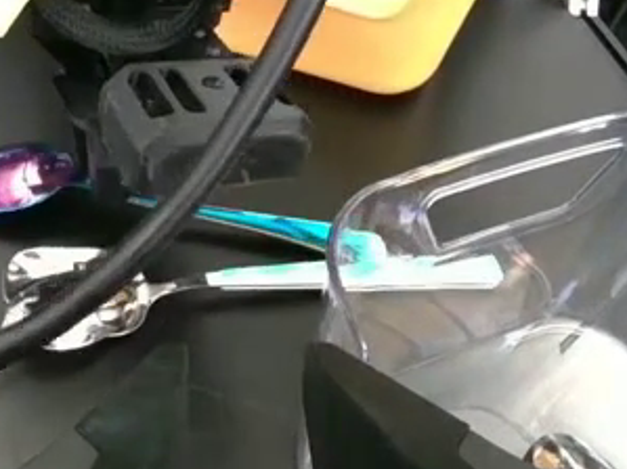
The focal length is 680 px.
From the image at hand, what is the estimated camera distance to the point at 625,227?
0.26 metres

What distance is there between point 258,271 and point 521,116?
0.626 feet

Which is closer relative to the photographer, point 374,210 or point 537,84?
point 374,210

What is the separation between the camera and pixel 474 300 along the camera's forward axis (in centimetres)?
26.1

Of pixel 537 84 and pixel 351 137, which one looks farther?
pixel 537 84

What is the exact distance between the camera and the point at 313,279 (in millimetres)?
279

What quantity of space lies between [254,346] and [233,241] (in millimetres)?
53

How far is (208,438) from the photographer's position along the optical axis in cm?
23.3

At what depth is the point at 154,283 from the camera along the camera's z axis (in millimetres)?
269

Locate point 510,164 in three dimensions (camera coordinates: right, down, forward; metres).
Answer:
(0.052, -0.019, 0.200)

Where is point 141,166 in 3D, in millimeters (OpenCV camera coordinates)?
(-43, -17, 166)

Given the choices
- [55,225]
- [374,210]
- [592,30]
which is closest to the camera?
[374,210]

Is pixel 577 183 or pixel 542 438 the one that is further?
pixel 542 438

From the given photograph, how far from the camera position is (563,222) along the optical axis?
0.24m

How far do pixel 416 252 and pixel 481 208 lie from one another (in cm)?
2.5

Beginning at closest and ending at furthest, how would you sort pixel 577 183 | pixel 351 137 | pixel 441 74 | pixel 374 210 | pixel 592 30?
pixel 374 210 < pixel 577 183 < pixel 351 137 < pixel 441 74 < pixel 592 30

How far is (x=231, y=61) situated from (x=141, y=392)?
0.433ft

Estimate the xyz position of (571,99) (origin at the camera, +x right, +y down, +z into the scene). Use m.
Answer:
(0.139, -0.074, 0.409)

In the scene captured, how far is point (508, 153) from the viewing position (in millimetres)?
198

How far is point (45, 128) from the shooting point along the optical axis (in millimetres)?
318

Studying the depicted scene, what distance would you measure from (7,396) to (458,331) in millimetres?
171

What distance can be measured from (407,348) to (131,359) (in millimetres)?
103

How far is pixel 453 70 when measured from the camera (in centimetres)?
40.9
